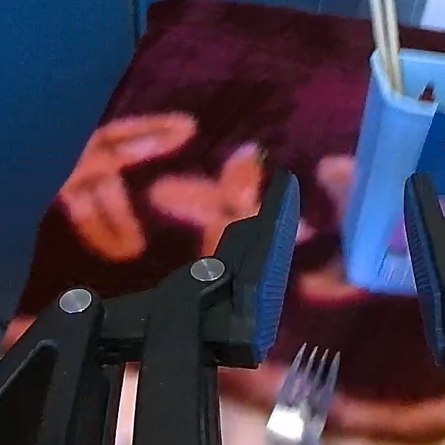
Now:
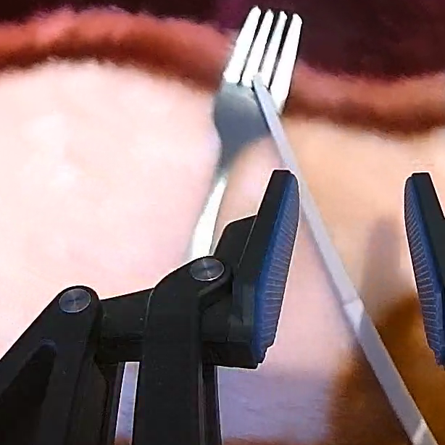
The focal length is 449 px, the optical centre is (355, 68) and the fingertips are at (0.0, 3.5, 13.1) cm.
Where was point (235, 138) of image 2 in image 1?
out of view
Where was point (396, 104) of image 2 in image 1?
[414, 422]
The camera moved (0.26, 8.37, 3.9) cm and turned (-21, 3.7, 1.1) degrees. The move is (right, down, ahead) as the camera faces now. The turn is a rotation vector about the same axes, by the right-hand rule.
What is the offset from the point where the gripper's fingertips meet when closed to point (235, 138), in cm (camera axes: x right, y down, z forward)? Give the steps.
Same point in image 1: out of view, so can't triangulate
Depth: about 14.8 cm
Right of the camera: about -4.1 cm
Down from the camera: about 2.4 cm
Offset = (right, down, depth) - fingertips = (-4.1, 2.4, 14.8) - (0.0, 3.5, 13.1) = (-4.1, -1.1, 1.7) cm
Between the fingers? no
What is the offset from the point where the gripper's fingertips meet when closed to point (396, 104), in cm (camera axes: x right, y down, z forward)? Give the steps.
Same point in image 1: (414, 422)
Lens distortion: too large to triangulate
Depth: about 17.0 cm
Right of the camera = (x - centre x) * depth / focal length = (396 - 355) * 17.0 / 449 = 1.6 cm
Down from the camera = (y - centre y) * depth / focal length = (104 - 68) * 17.0 / 449 = 1.4 cm
Offset = (right, down, depth) - fingertips = (1.6, 1.4, 17.0) - (0.0, 3.5, 13.1) = (1.6, -2.1, 3.9) cm
Between the fingers? no
